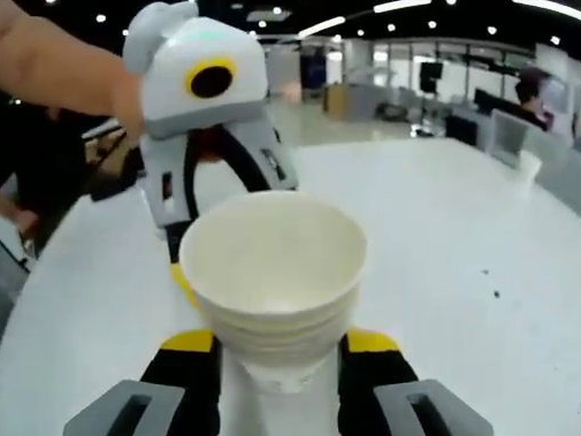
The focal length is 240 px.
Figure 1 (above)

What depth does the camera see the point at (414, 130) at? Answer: 4240 mm.
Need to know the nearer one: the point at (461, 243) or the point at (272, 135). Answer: The point at (272, 135).
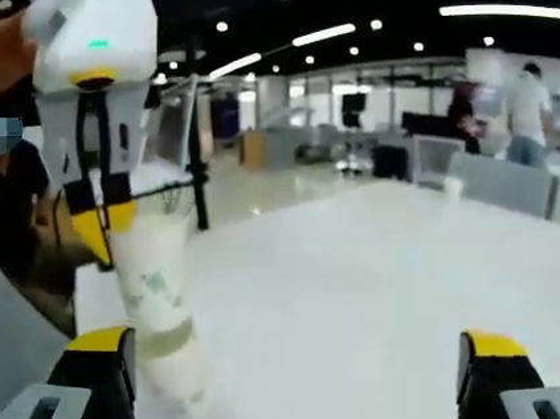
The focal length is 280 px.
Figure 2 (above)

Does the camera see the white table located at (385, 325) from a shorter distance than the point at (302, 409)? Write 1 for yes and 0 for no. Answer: 0
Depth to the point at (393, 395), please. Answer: 234 mm.
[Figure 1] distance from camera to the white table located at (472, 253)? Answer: 235 mm.
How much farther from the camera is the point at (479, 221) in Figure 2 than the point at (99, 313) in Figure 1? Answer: 506 mm.
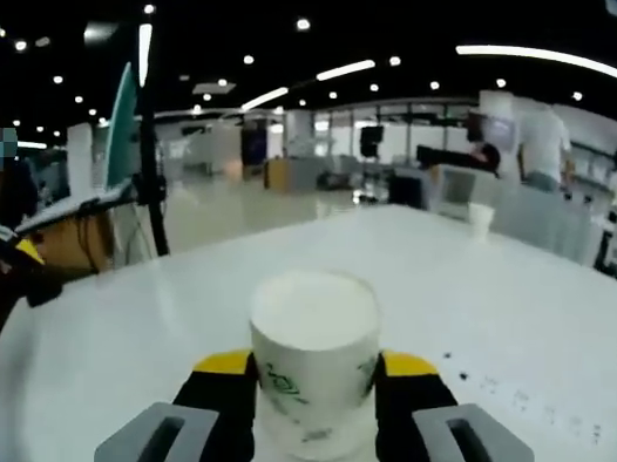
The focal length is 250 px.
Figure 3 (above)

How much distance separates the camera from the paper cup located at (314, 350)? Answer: 70 mm.
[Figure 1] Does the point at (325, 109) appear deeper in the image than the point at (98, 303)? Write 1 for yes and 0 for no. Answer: 1
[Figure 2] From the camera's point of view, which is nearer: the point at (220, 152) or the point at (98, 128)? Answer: The point at (98, 128).
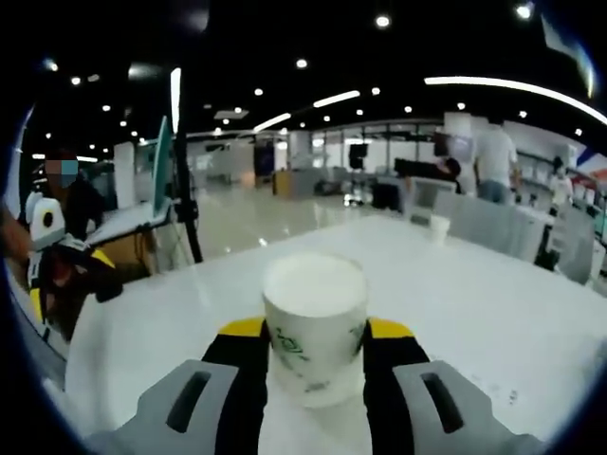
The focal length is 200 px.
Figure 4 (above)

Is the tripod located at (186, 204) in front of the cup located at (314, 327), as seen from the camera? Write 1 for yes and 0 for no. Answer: 0
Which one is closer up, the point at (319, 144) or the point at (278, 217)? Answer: The point at (278, 217).
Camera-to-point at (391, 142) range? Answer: 4809 mm.
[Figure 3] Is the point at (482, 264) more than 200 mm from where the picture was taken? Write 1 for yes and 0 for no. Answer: 1
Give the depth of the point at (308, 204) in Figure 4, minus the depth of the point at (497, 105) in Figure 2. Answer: 2684 mm.
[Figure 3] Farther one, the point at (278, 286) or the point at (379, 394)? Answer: The point at (278, 286).
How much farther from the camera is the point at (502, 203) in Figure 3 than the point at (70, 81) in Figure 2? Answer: 508 mm.
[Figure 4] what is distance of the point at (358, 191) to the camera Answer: 5241 mm.
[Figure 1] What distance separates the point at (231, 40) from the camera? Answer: 98 mm.
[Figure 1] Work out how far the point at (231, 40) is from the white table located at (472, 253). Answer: 317 mm.
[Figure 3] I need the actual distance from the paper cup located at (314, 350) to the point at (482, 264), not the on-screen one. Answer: 495 mm.
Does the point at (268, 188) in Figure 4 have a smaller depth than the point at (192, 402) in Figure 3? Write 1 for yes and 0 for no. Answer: 0
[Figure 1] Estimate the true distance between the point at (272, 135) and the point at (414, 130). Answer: 5100 mm.
